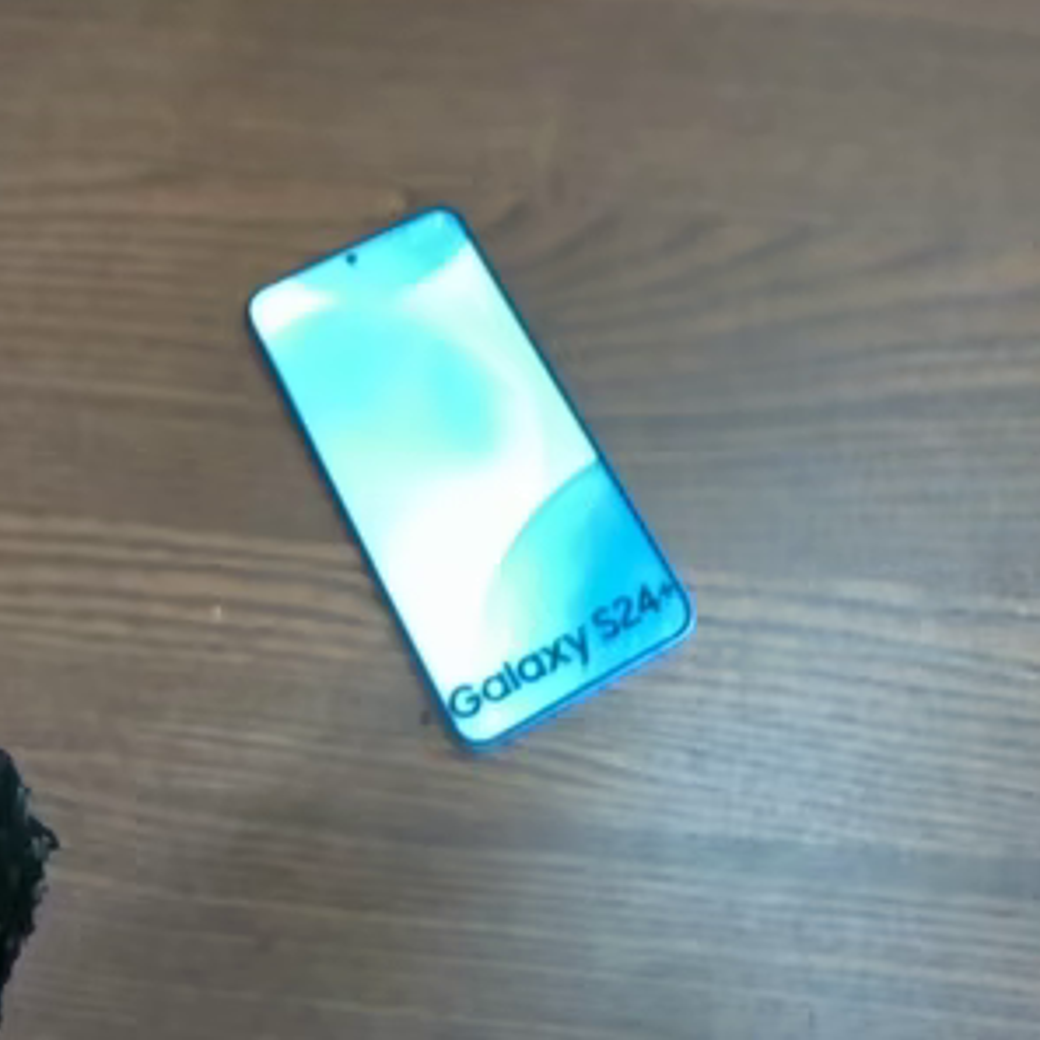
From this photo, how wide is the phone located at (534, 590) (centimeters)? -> Looks like 7.1 centimeters.
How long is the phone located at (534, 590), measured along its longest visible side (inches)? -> Roughly 6.1 inches at its longest.
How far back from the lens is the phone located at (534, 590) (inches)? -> Depth: 12.6 inches.
